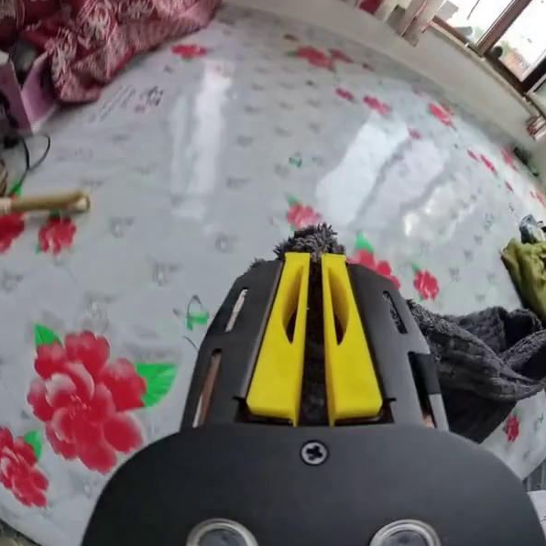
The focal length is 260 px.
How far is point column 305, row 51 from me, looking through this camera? roughly 0.870 m
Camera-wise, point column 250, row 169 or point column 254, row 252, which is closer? point column 254, row 252
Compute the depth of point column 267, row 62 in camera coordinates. roughly 0.755 m
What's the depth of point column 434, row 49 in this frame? roughly 0.906 m
